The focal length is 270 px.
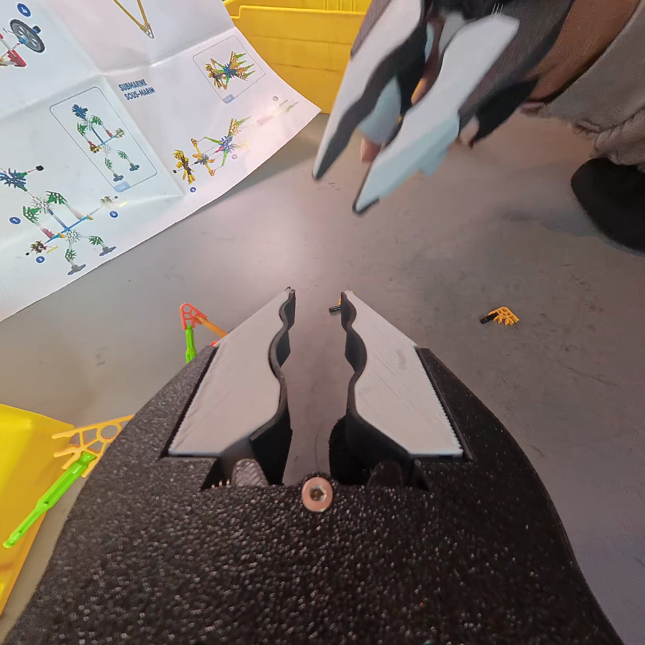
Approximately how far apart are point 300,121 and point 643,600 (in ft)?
1.483

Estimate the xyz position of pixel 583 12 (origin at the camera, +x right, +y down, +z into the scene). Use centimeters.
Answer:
(14.6, -17.3, 15.2)

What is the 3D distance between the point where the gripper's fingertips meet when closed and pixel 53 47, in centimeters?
30.4

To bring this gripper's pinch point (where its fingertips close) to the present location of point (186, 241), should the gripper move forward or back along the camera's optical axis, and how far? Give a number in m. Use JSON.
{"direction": "forward", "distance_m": 0.118}

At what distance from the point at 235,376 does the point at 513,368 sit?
18.9 cm

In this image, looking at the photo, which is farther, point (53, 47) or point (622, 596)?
point (53, 47)

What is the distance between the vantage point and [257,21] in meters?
0.326

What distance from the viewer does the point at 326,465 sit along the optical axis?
16.2 centimetres

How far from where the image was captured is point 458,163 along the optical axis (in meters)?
0.312

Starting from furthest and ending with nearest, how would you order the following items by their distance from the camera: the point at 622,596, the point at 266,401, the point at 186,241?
the point at 186,241, the point at 622,596, the point at 266,401

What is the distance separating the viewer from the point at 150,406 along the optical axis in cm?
7.4

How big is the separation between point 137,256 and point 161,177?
0.095 metres

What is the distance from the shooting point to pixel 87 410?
18.7cm

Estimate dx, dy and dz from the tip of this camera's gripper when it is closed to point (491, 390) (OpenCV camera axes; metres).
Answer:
(0.112, 0.059, 0.026)

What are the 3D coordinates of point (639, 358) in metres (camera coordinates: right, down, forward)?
(0.215, 0.025, 0.184)

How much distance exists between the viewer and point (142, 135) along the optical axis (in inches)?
10.55

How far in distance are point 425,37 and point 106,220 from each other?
1.025ft

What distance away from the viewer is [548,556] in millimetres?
48

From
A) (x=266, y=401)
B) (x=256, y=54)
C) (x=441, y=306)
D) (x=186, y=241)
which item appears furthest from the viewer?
(x=256, y=54)

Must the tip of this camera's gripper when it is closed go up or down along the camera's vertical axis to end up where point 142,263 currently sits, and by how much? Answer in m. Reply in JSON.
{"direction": "up", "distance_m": 0.041}

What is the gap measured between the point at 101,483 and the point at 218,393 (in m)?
0.030

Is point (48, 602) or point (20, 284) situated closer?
point (48, 602)

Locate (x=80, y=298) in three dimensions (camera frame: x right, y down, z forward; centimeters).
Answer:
(-21.4, -2.1, 23.9)

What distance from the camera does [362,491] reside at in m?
0.052

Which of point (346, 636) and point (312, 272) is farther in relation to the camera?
point (312, 272)

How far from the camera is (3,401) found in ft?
0.635

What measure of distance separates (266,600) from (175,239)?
0.299m
